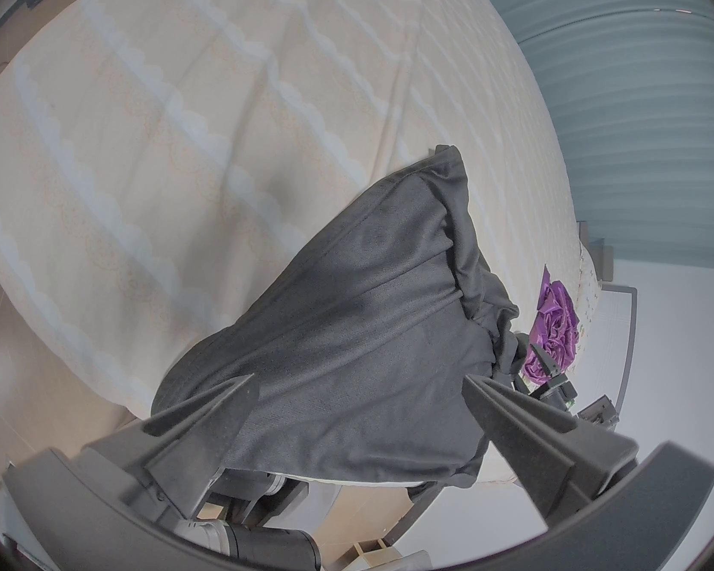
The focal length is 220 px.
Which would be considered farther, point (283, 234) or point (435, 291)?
point (435, 291)

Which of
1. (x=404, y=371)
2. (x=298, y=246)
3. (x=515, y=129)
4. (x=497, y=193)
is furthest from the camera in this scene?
(x=515, y=129)

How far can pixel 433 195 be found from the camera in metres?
0.209

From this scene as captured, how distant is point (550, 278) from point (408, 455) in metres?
0.624

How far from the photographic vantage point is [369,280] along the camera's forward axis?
0.585ft

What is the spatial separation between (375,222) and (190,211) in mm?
135

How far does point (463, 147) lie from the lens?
0.245 m

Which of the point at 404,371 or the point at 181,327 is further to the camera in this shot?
the point at 404,371

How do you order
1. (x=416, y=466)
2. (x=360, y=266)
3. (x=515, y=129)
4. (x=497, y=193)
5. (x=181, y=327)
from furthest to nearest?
(x=515, y=129), (x=497, y=193), (x=416, y=466), (x=360, y=266), (x=181, y=327)

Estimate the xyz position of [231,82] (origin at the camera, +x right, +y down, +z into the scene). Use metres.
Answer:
(-0.087, -0.138, 0.104)

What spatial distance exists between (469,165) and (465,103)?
10.7 cm

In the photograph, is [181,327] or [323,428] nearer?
[181,327]

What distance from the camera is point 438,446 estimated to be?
279mm

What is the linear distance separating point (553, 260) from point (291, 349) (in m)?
0.810

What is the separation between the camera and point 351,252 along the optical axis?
0.169m

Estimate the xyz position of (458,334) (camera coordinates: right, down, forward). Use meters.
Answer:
(0.129, 0.063, 0.265)

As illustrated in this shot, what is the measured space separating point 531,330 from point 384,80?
62.0 cm

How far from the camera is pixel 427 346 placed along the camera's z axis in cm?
23.2

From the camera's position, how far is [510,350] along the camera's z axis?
326 millimetres

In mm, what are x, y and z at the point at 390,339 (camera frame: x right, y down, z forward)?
(30, 49, 198)

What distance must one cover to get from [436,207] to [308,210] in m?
0.133

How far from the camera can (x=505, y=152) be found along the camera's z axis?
31.9 centimetres

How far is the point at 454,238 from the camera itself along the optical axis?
229 mm
